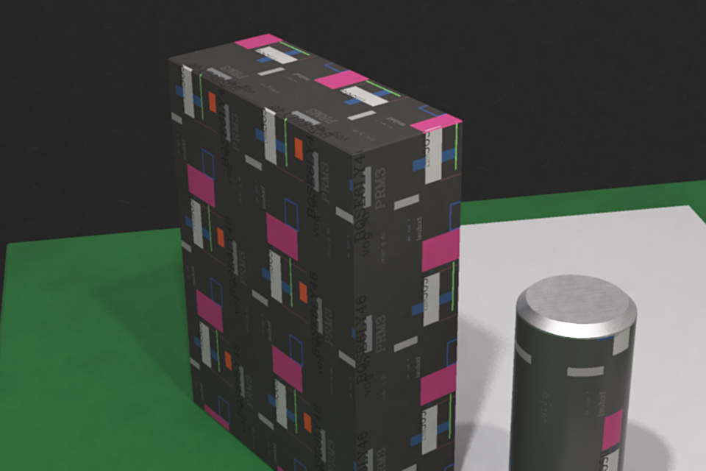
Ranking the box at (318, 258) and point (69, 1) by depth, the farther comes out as point (69, 1).
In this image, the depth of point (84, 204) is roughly two hundred seventy-two centimetres.
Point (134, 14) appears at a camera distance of three hundred eighty-one centimetres.
